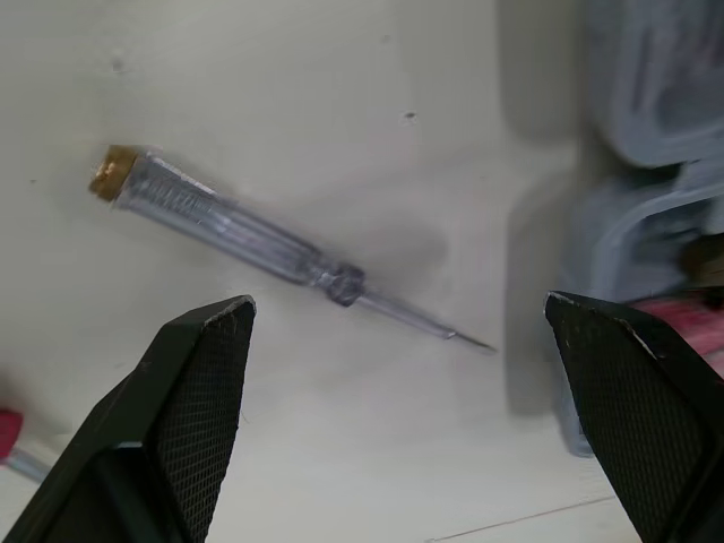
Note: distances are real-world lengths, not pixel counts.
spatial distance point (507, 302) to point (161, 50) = 10.7 cm
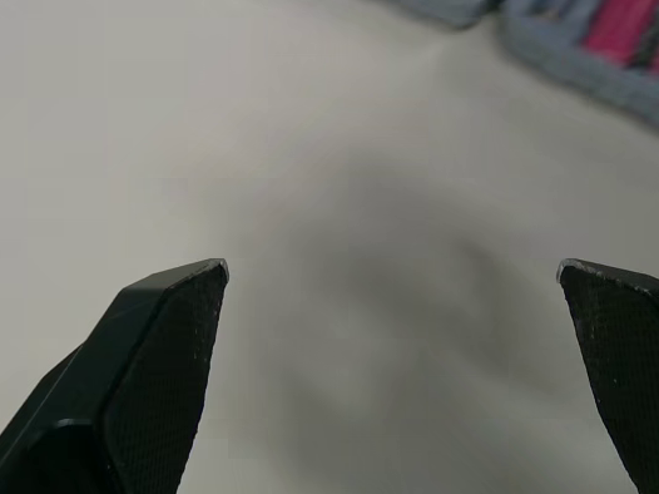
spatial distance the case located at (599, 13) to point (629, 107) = 5.1 cm
